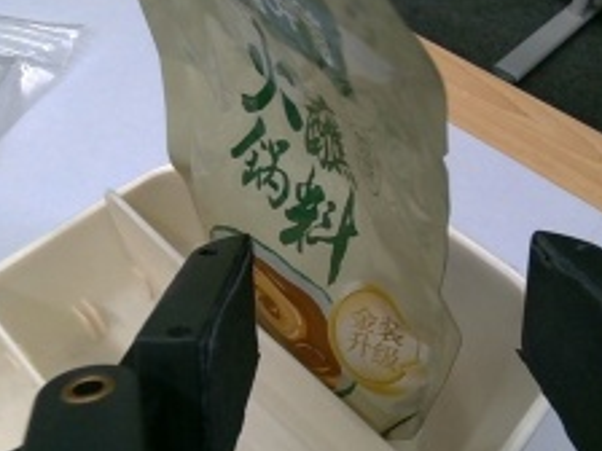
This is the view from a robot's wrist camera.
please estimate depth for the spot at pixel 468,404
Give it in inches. 7.9
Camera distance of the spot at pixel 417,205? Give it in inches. 4.6
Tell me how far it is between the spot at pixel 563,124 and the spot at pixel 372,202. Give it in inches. 10.0
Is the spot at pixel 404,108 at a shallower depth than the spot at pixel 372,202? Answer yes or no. Yes
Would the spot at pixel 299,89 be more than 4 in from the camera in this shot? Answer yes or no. Yes
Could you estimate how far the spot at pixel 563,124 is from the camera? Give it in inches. 13.1
